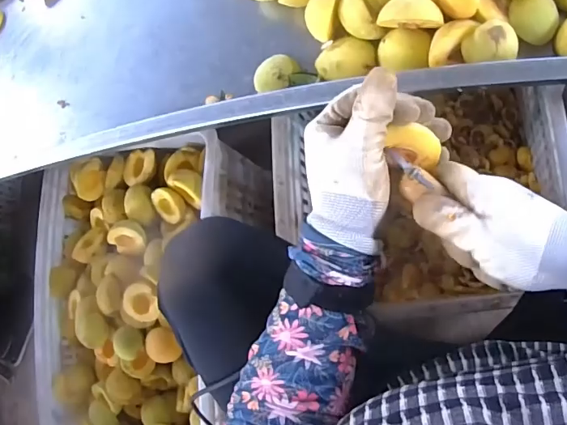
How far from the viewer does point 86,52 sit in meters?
0.650

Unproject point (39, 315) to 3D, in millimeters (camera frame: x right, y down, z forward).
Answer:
(-423, 160, 761)

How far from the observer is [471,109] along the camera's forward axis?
0.759 m

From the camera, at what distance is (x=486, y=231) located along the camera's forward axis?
28.9 cm

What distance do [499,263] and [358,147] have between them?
115 mm

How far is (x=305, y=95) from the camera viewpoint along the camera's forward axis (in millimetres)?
447

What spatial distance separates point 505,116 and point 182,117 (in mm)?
529

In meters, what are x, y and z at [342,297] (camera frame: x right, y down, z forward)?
(0.040, 0.058, 0.339)

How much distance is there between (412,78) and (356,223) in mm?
156

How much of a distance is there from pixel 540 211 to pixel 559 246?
0.090 feet

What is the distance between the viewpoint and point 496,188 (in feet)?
0.998

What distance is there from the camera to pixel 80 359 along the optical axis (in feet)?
2.618

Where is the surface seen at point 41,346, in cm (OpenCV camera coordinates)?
(-42.5, 21.3, 76.1)

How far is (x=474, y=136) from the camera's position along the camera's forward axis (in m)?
0.716

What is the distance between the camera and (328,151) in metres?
0.327

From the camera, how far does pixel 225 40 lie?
1.797ft
